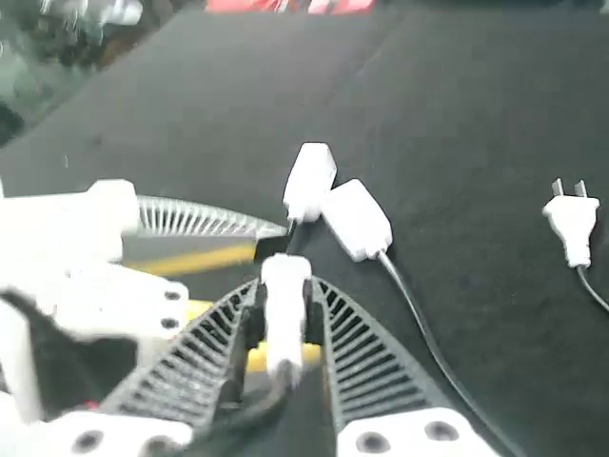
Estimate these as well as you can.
1. which is deeper the surface at (268, 279) or the surface at (354, 245)
surface at (354, 245)
2. The surface at (77, 171) — depth (centimeters)? A rough figure will do. Digits only.
42
3. I need to know which of the surface at (337, 49) and the surface at (539, 340) is farther from the camera.
surface at (337, 49)
4. Which object lies further away from the lens, the surface at (332, 92) or the surface at (326, 29)?
surface at (326, 29)
5. distance the surface at (326, 29) and the surface at (77, 171)
Answer in centimeters. A rough figure will do. Digits only.
28
